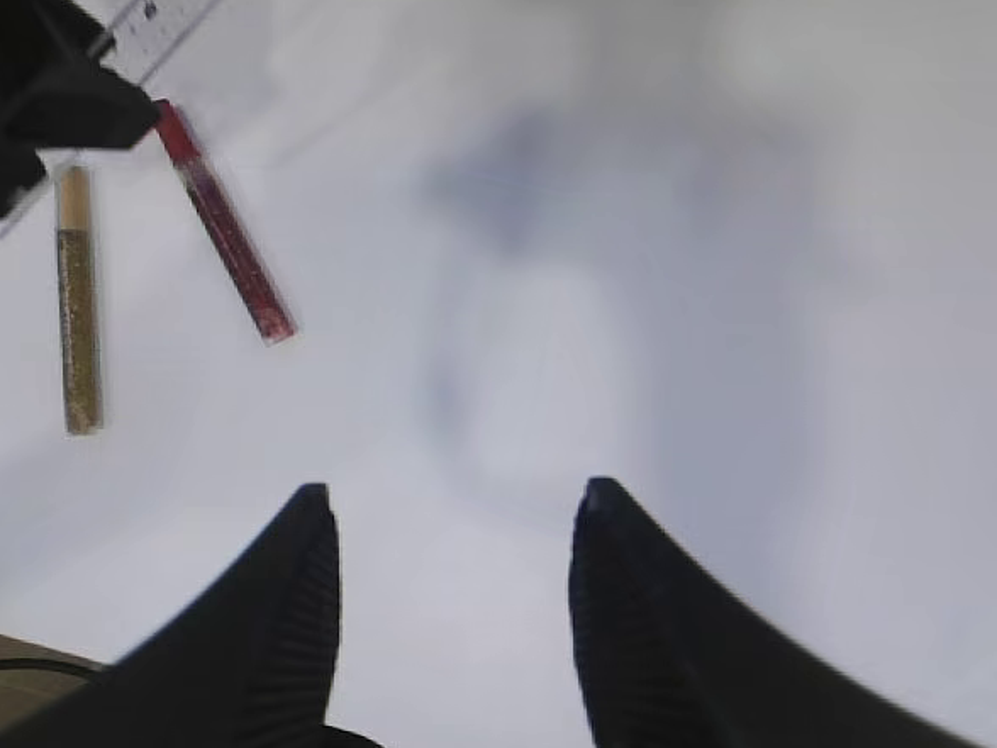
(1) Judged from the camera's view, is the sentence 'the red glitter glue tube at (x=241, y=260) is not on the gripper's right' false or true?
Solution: true
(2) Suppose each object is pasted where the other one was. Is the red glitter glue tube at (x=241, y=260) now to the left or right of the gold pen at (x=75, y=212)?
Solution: left
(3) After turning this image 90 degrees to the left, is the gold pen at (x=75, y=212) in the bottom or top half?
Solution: bottom
